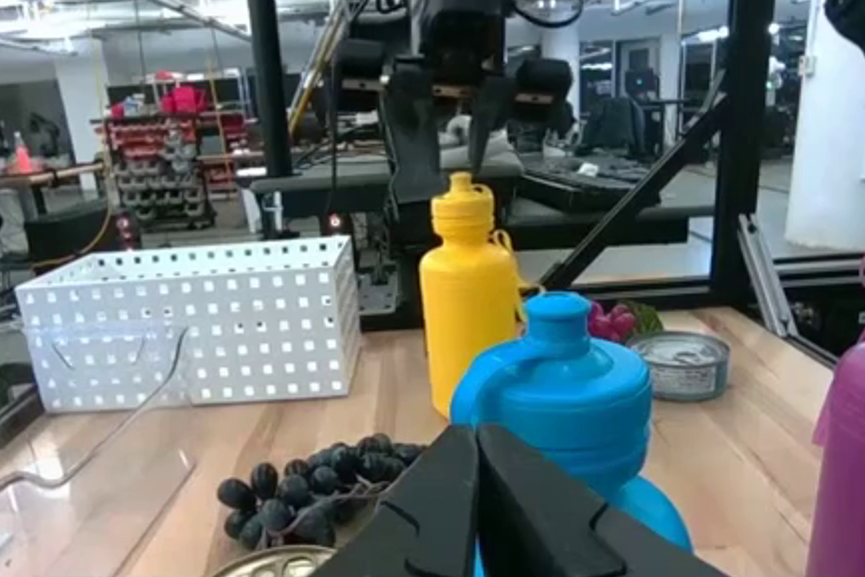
(1) Is the blue bottle less than 8.8 centimetres from the gripper's fingertips? (yes/no)
Solution: yes
